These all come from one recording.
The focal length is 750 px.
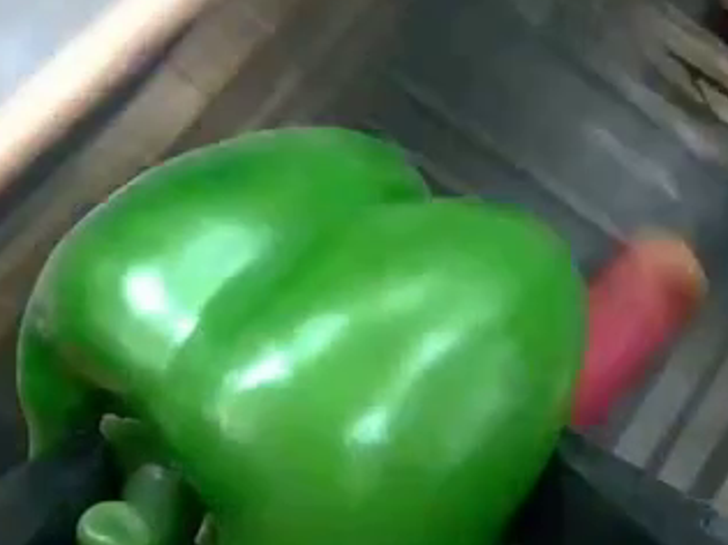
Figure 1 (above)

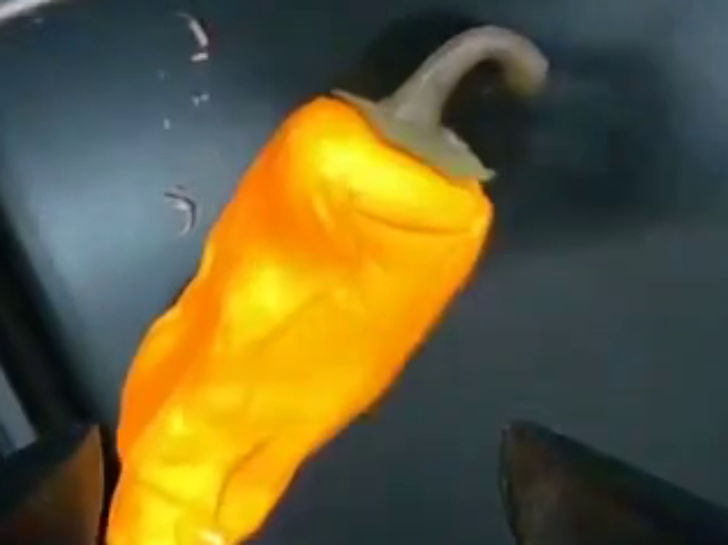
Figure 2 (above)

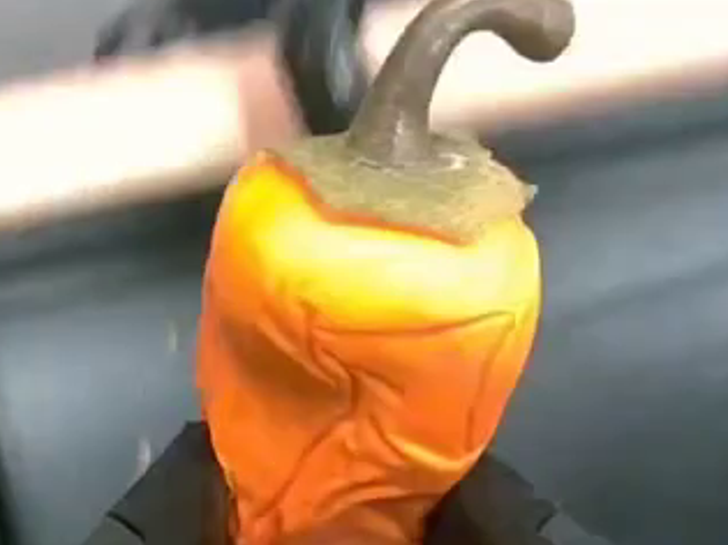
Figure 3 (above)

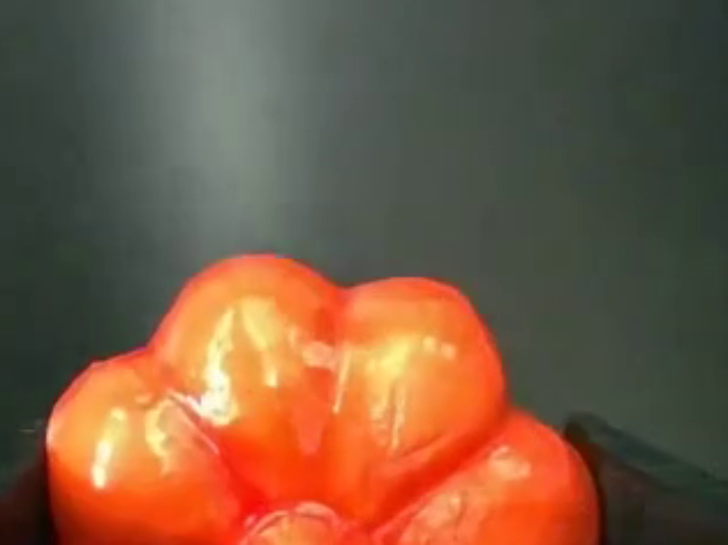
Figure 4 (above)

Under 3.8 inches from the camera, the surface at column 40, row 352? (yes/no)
No.

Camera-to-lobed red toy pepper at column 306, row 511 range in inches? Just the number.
3.3

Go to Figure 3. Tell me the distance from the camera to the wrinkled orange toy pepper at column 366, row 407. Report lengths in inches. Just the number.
2.9

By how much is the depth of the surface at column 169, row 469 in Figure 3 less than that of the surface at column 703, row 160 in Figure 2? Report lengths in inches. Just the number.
1.7

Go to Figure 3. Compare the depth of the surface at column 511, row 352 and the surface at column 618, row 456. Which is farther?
surface at column 618, row 456

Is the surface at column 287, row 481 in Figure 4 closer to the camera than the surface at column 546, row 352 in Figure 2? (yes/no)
Yes.

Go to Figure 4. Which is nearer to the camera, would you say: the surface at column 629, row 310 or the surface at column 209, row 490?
surface at column 209, row 490

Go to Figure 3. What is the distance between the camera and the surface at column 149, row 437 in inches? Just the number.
6.8

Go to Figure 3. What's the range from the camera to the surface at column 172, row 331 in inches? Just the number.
6.6

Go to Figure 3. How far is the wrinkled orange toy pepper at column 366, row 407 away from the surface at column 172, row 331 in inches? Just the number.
4.1

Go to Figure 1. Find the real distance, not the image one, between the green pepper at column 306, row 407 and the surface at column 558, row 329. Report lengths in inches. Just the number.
1.3

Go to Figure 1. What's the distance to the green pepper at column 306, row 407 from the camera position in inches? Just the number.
3.0

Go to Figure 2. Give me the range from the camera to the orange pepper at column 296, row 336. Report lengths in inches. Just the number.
4.4

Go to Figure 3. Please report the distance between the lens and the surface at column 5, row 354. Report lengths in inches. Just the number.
6.4

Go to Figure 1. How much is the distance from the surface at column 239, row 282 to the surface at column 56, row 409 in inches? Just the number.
1.3

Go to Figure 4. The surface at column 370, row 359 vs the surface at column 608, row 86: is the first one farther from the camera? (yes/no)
No.

